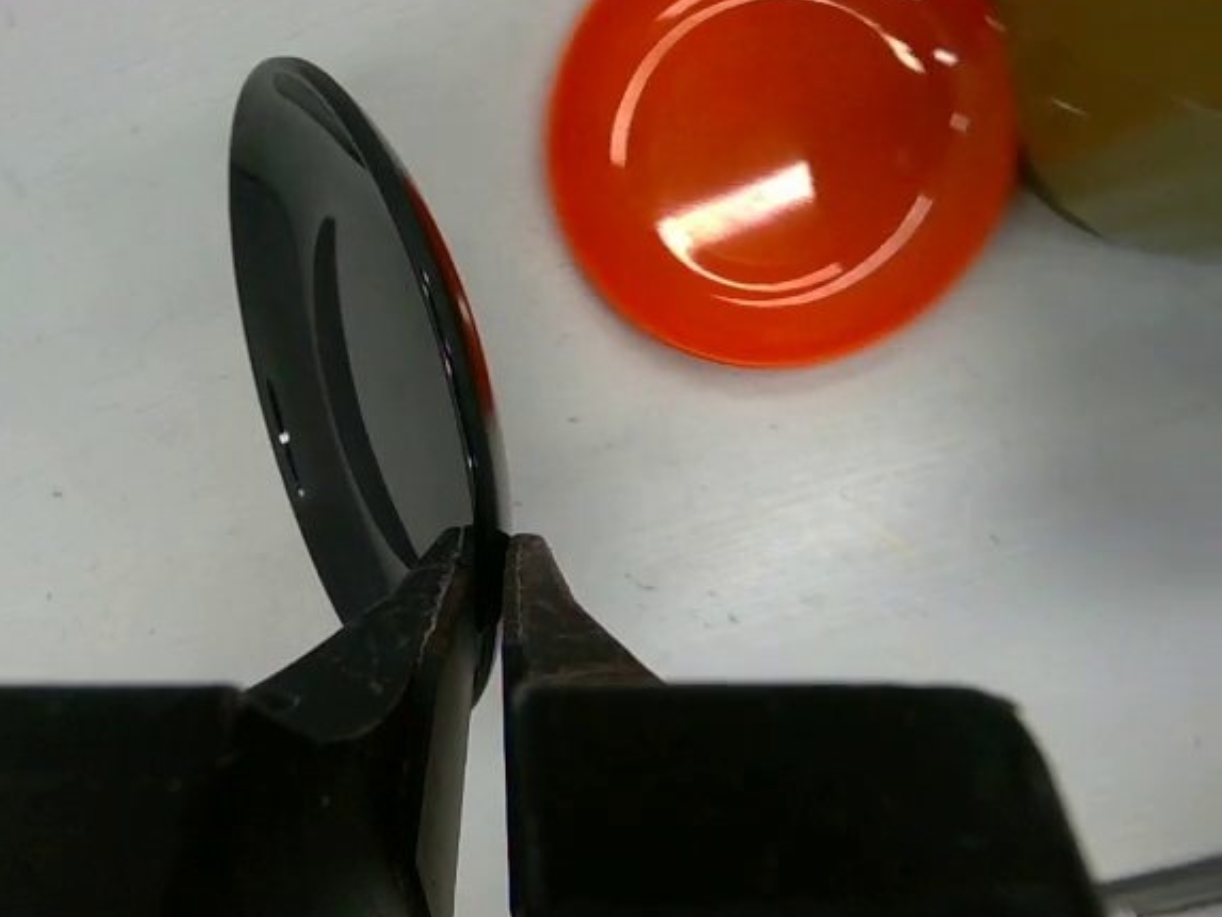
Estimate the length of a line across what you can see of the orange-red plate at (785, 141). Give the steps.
True size ≈ 15.0 cm
Edge pixels: (547, 153), (1016, 153)
Apparent size = 1016 − 547 = 469 px
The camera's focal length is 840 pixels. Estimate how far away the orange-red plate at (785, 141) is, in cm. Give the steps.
Depth = focal length × true size / apparent size = 840 × 15.0 / 469 = 26.9 cm
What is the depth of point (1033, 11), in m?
0.226
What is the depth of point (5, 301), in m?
0.328
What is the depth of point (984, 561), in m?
0.294
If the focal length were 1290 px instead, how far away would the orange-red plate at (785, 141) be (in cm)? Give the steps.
Depth = focal length × true size / apparent size = 1290 × 15.0 / 469 = 41.3 cm
